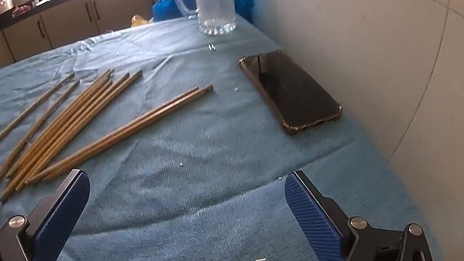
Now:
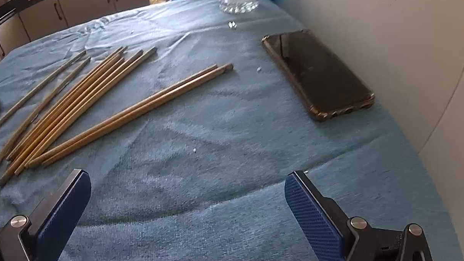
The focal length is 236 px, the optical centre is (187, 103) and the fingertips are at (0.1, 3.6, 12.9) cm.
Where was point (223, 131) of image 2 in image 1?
[206, 146]
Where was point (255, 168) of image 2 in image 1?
[235, 177]
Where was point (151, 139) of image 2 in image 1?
[141, 155]
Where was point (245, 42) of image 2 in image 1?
[224, 64]
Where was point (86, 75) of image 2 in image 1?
[77, 97]
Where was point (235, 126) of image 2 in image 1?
[216, 141]
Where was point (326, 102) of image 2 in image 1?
[298, 116]
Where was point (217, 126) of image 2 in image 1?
[200, 142]
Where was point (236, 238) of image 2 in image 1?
[222, 236]
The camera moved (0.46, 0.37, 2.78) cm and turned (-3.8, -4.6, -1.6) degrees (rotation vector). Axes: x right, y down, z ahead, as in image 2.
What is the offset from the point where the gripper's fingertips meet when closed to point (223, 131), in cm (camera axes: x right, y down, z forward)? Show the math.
Same point in image 1: (206, 146)
Lens distortion: small
Without the rotation = (206, 146) rotated by (3.8, 4.6, 1.6) degrees = (224, 131)
Parallax in x = 224 - 223 = 1 px, too small to triangulate
Estimated depth: about 20.0 cm
Right of the camera = (x - centre x) * depth / focal length = (223 - 187) * 20.0 / 236 = 3.1 cm
Down from the camera = (y - centre y) * depth / focal length = (131 - 103) * 20.0 / 236 = 2.4 cm
Offset = (right, down, depth) - fingertips = (3.1, 2.4, 20.0) - (0.1, 3.6, 12.9) = (3.0, -1.2, 7.1) cm
Would the fingertips close on that exact spot? no
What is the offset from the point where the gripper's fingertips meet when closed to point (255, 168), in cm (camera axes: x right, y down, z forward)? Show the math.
Same point in image 1: (235, 177)
Lens distortion: small
Without the rotation = (235, 177) rotated by (3.8, 4.6, 1.6) degrees = (252, 163)
Parallax in y = 163 - 168 = -5 px, too small to triangulate
Estimated depth: about 16.7 cm
Right of the camera: about 5.1 cm
Down from the camera: about 4.9 cm
Offset = (right, down, depth) - fingertips = (5.1, 4.9, 16.7) - (0.1, 3.6, 12.9) = (5.0, 1.3, 3.8) cm
Would the fingertips close on that exact spot? no
